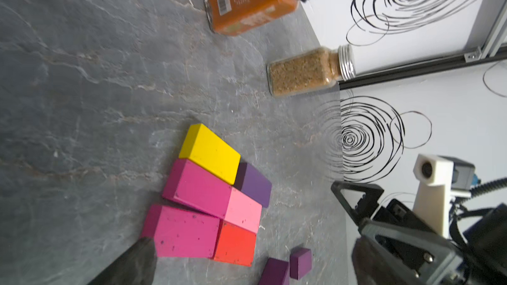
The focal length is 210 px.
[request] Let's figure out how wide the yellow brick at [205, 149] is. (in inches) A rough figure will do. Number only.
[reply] 1
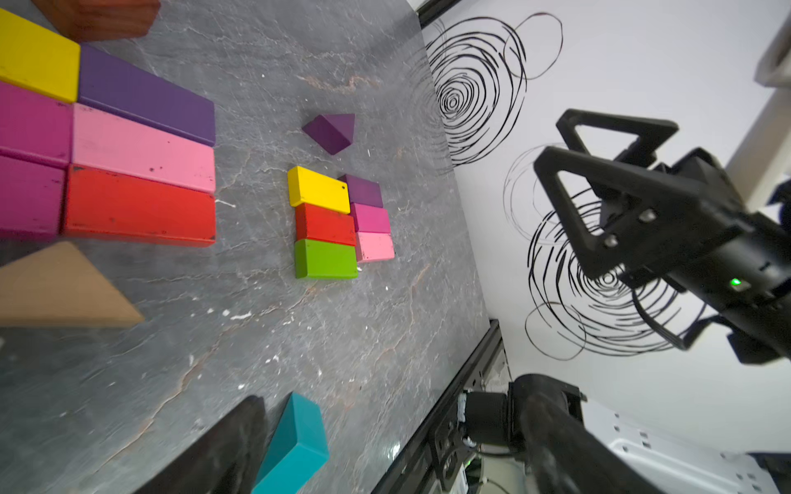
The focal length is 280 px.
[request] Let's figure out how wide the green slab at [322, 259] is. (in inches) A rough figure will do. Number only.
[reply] 1
